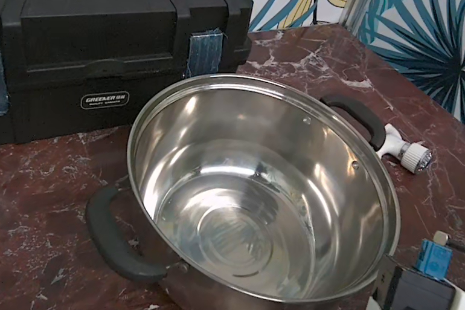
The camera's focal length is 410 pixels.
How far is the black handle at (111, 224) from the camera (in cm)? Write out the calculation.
Physical span ≈ 7.4 cm
Edges: (93, 194), (145, 282)
Apparent span = sqrt((145 - 93)^2 + (282 - 194)^2) = 102 px
Distance = focal length * physical span / apparent span = 410 * 7.4 / 102 = 29.7 cm
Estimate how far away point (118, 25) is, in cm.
44.8
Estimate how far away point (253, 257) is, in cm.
44.7
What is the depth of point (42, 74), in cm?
43.4
